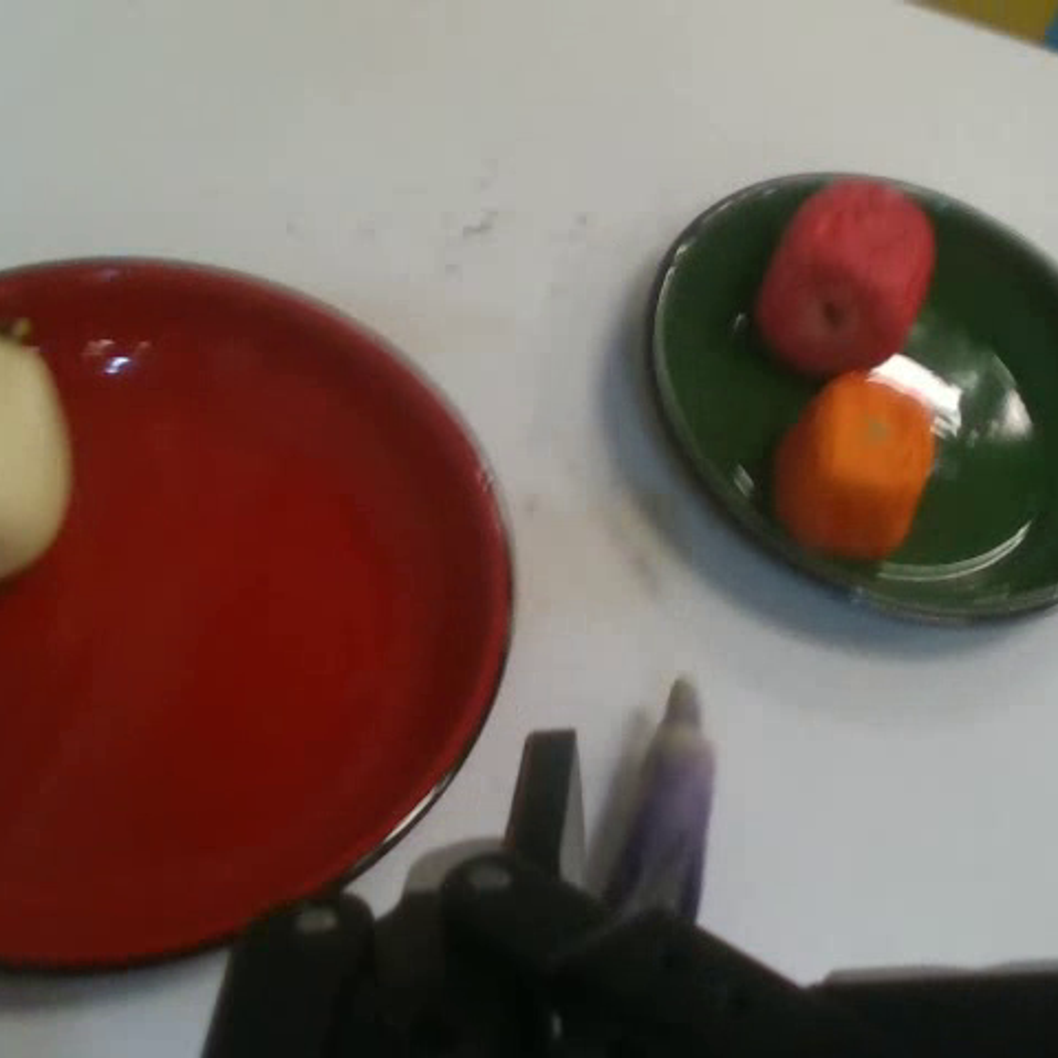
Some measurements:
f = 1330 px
Turn this picture through a full turn: is the green plate at pixel (x=1034, y=501) then on the left or right of it? Format: JSON
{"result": "right"}
If you kept only the pixel columns with index above width / 2, would the red crinkled toy fruit at pixel (x=854, y=258) still be visible? Format: JSON
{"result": "yes"}
